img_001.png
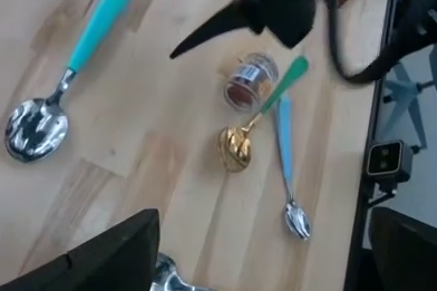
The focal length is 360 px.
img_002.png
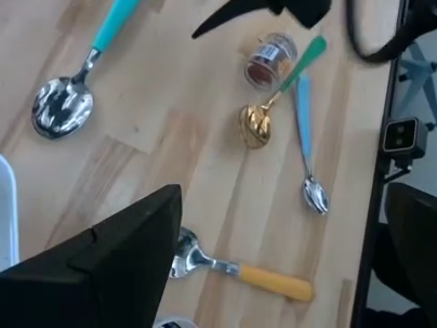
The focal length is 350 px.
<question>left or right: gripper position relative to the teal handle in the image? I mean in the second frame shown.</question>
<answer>left</answer>
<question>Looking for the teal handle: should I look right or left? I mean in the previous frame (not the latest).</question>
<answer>right</answer>
